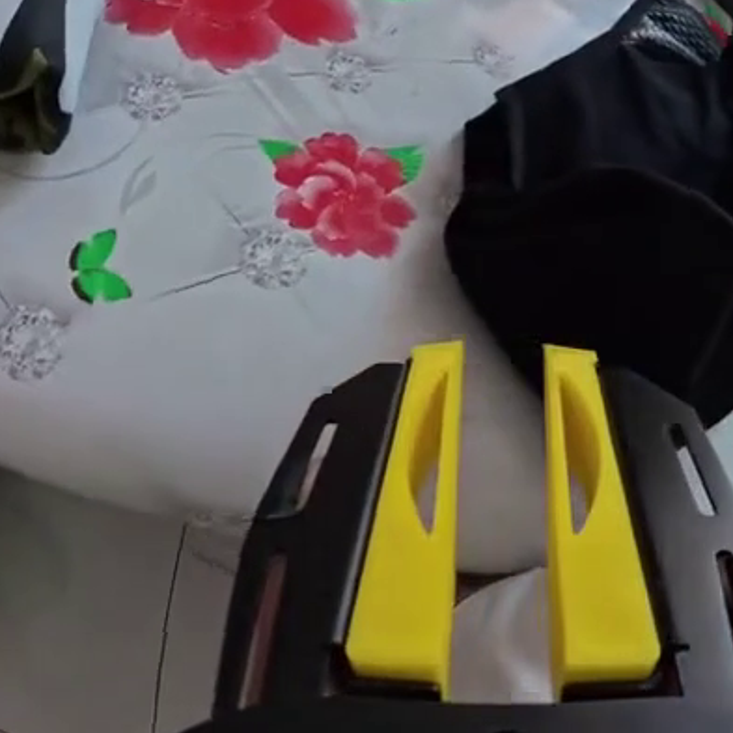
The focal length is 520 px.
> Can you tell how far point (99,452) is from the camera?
approx. 228 mm
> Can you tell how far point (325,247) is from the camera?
approx. 278 mm
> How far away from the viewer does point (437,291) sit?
approx. 290 mm
